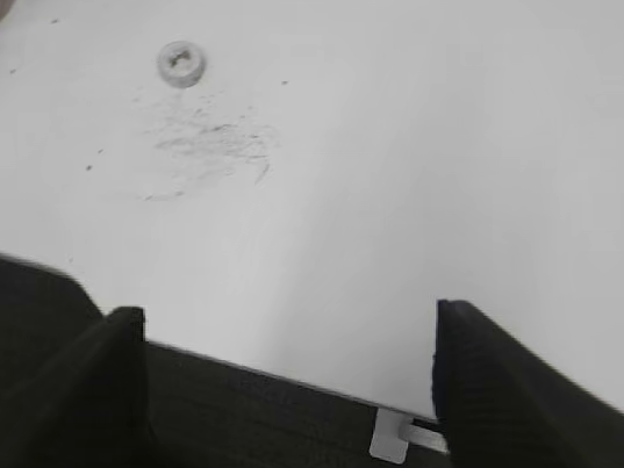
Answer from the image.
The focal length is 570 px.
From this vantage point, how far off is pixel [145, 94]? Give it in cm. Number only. 37.7
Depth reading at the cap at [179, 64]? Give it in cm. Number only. 37.6
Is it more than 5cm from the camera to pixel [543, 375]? Yes.
